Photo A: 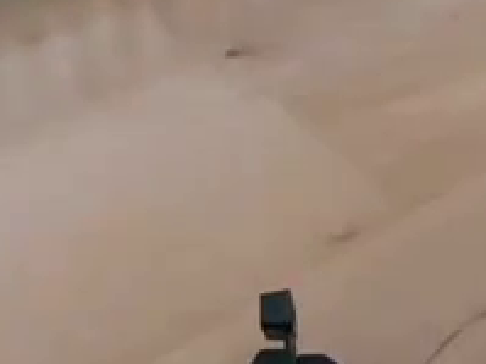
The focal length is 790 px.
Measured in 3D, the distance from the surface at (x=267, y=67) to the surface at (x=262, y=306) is 3 in.
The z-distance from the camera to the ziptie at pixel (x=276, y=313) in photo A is 5 in.
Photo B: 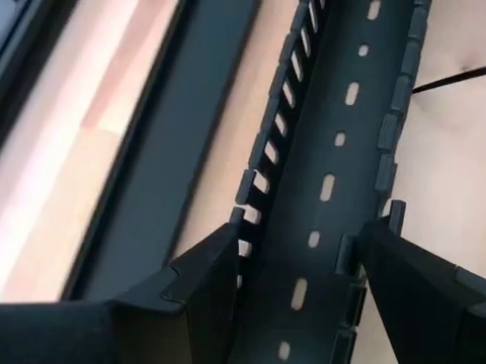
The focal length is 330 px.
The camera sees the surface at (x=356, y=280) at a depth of 4 in.
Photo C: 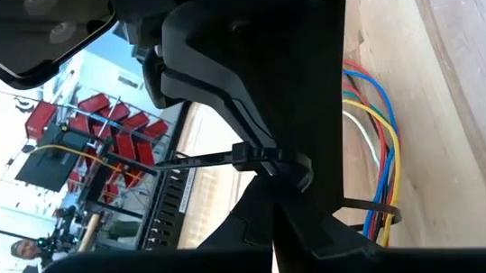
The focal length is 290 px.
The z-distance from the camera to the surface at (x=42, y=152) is 106 in.
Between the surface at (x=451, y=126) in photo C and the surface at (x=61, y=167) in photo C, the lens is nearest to the surface at (x=451, y=126) in photo C.
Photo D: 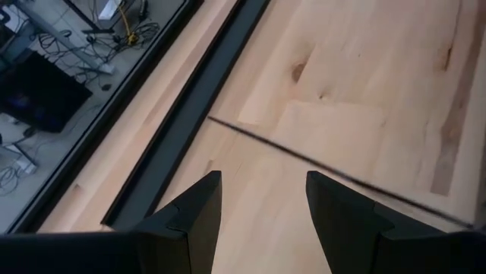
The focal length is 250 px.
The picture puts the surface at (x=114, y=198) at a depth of 11 in.
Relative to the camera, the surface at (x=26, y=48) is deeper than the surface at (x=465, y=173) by 70 in.
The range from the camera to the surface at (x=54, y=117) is 81 in.
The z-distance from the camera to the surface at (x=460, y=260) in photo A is 5 in.
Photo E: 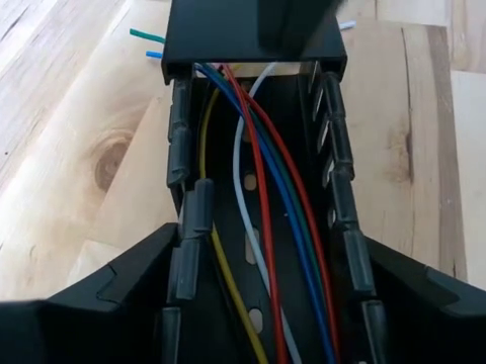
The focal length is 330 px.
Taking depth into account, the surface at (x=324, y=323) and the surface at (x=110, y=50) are 6 in apart.
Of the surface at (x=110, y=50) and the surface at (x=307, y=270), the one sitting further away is the surface at (x=110, y=50).
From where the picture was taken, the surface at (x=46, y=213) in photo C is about 109 in away.
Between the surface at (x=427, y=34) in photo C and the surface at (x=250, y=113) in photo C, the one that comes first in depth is the surface at (x=250, y=113) in photo C.
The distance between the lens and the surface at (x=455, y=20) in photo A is 8 in.
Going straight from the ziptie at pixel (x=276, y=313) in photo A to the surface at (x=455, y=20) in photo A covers 4 in.
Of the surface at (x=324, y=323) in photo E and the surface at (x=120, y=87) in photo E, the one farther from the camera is the surface at (x=120, y=87) in photo E.
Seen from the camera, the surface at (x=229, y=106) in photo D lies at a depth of 11 in.
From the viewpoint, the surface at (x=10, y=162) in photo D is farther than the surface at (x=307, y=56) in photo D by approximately 75 in.
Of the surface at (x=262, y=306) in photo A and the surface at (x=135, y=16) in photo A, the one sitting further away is the surface at (x=135, y=16) in photo A.
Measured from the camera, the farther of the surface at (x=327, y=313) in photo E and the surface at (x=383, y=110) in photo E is the surface at (x=383, y=110) in photo E.
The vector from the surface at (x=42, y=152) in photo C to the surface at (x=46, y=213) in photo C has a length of 23 in.
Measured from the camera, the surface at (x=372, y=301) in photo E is 3 in away.
